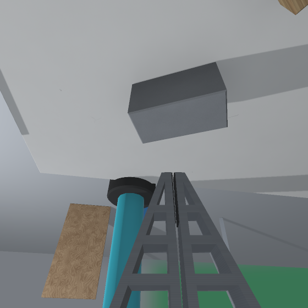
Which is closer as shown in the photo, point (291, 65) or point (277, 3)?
point (277, 3)

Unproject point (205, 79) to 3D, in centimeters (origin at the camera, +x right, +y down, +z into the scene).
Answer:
(4.6, -6.7, 18.1)

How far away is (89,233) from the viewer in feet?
7.04

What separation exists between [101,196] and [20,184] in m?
0.81

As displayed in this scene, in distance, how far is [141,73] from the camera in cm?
20.7

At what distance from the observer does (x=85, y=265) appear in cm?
194.8

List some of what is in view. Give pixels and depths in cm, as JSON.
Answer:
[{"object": "block", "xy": [179, 104], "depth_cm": 17.4}]

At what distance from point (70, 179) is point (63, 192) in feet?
0.97

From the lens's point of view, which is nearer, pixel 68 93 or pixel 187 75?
pixel 187 75

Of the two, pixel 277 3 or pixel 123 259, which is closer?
pixel 277 3

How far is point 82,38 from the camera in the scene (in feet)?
0.60

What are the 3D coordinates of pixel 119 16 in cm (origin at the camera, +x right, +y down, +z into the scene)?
(-2.9, -11.6, 17.0)

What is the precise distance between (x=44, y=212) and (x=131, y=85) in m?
2.79

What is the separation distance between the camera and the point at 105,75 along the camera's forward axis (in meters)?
0.21

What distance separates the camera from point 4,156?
1.70 m

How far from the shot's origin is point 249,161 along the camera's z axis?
0.32 m

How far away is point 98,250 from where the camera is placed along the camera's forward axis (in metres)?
2.05

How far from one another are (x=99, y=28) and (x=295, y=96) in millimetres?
217
